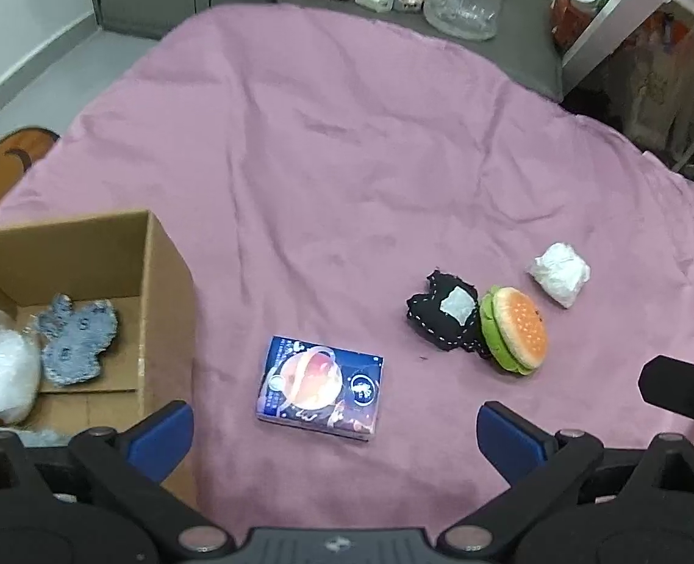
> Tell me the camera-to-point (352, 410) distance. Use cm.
26.2 centimetres
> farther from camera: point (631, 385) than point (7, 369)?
yes
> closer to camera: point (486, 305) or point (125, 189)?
point (486, 305)
